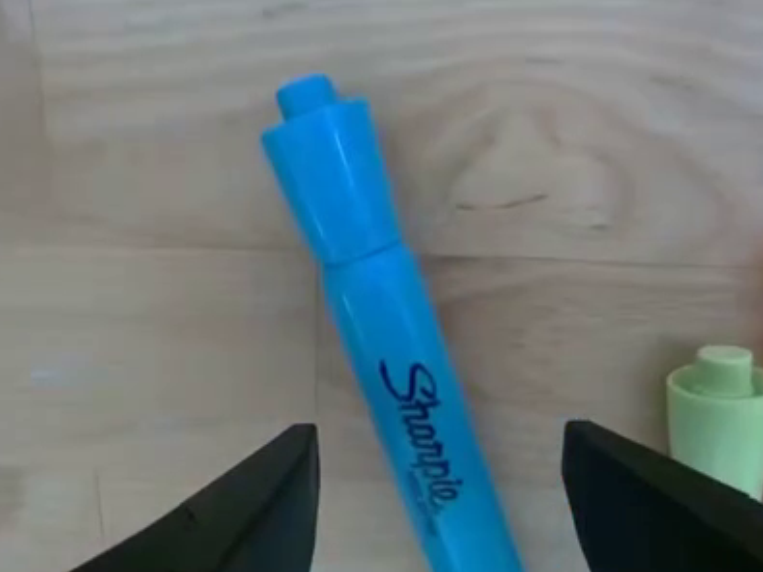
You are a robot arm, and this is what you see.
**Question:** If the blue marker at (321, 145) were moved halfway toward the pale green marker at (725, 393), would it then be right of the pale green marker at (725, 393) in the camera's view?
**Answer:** no

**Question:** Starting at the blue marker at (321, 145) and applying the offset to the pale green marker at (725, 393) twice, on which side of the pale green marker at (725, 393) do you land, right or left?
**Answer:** right

